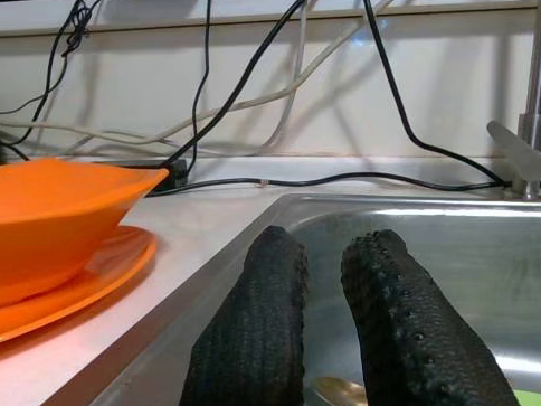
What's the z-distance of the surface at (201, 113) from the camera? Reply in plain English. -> About 56.1 cm from the camera.
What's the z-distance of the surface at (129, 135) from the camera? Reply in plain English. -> About 61.9 cm from the camera.
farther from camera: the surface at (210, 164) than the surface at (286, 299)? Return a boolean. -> True
